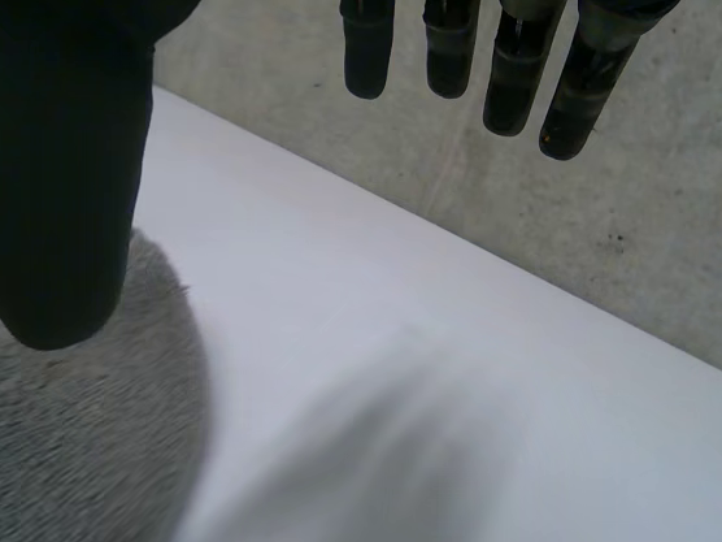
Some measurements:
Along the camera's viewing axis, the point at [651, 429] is 41.7 centimeters out.
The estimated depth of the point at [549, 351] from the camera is 47.0 centimeters.
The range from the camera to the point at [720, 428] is 43.7 centimeters.
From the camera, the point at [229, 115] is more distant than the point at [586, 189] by 23.8 centimeters.
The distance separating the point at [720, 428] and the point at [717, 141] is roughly 25.6 centimeters.
